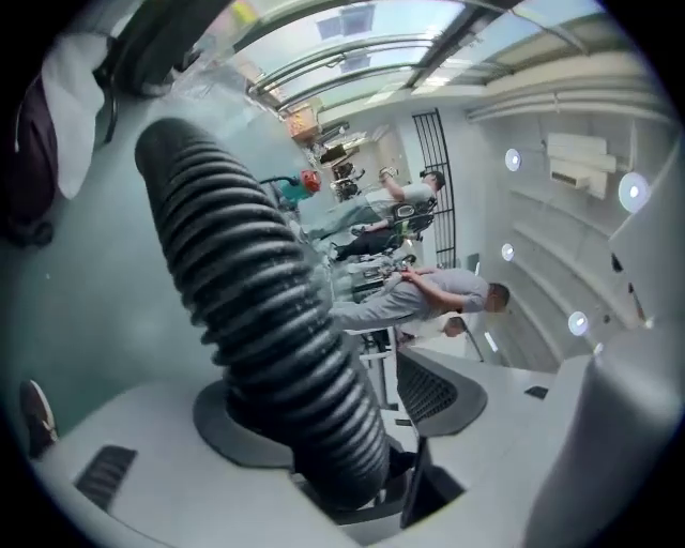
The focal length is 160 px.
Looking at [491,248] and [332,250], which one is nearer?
[332,250]

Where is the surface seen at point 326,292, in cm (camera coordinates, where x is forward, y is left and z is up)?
(220.1, 20.4, -30.0)

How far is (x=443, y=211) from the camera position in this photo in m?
4.732

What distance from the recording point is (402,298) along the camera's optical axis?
3.490ft

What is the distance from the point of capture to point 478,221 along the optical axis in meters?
4.674

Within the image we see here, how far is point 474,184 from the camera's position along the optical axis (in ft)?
13.226

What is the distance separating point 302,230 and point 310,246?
40.5 centimetres

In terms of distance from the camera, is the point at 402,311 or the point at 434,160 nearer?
the point at 402,311

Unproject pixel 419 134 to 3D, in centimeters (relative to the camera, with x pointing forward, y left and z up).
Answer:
(353.5, -220.3, 391.0)

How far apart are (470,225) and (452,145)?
2.825 meters

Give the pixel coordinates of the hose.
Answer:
(263,320)

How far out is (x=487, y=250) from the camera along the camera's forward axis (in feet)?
17.120

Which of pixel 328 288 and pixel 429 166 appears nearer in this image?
pixel 328 288

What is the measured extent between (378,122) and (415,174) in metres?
1.897

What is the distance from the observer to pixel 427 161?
3937 millimetres

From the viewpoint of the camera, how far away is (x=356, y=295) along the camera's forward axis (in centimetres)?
396.0

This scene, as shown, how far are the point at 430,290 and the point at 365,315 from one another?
483 mm

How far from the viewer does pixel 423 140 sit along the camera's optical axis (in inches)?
142.49
